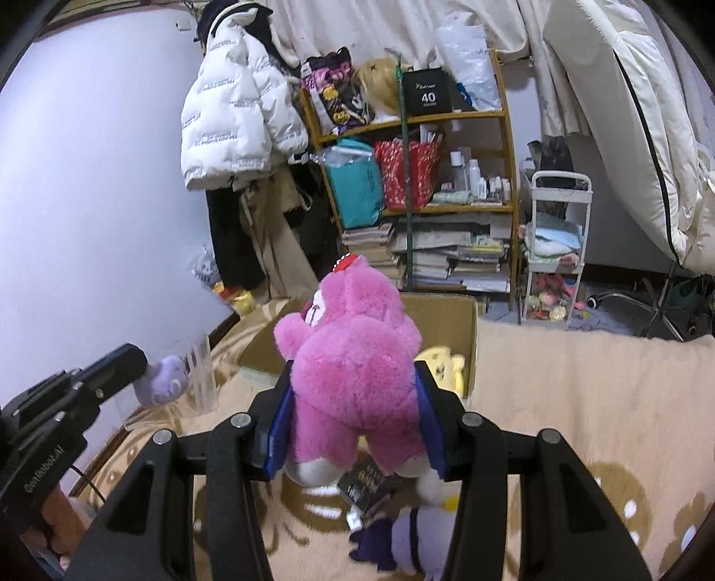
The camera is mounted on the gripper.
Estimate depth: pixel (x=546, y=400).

10.3 inches

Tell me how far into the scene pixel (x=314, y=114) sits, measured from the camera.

33.0 inches

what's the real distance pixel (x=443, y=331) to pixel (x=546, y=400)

6.5 inches

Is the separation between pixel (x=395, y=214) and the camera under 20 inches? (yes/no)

no

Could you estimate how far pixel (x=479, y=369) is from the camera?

13.3 inches

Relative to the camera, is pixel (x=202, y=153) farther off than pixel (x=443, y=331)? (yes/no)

yes

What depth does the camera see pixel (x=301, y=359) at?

3.9 inches

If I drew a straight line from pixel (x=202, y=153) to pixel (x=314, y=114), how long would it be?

17.3 inches

